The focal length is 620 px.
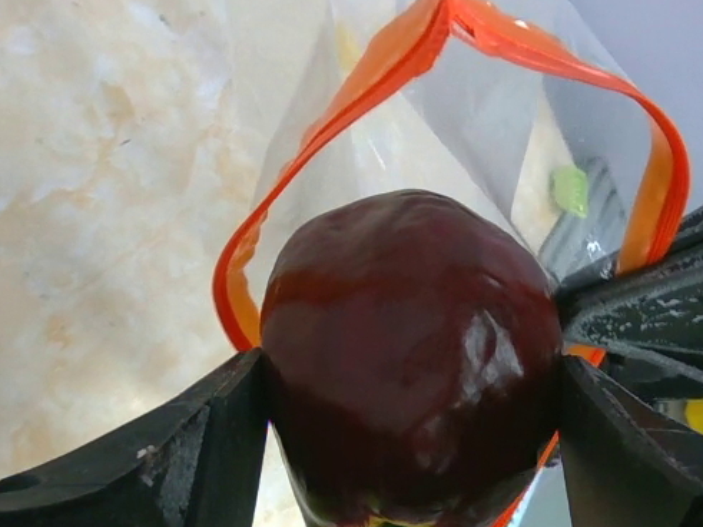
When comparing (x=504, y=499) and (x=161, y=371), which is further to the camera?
(x=161, y=371)

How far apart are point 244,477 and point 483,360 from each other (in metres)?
0.051

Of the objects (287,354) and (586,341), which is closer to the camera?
(287,354)

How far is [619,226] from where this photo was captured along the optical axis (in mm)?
713

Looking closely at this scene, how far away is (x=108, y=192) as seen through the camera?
0.303 meters

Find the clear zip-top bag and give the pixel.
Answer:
(483, 119)

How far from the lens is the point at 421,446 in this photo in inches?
4.52

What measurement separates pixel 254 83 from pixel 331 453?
29.4cm

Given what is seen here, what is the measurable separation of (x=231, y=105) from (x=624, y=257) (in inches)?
10.45

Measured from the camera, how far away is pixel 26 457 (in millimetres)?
261

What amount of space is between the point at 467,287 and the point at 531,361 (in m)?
0.021

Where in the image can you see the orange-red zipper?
[395, 55]

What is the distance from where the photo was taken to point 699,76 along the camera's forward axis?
594 mm

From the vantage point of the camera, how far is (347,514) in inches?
4.86

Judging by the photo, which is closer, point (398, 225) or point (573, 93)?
point (398, 225)

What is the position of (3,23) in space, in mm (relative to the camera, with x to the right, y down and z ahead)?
(-148, -102, 283)

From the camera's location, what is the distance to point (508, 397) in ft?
0.390

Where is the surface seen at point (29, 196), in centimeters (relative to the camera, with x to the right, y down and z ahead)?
(-13.7, -2.8, 27.9)

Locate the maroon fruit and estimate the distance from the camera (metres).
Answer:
(413,365), 0.117 metres

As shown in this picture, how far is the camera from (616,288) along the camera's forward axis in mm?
145
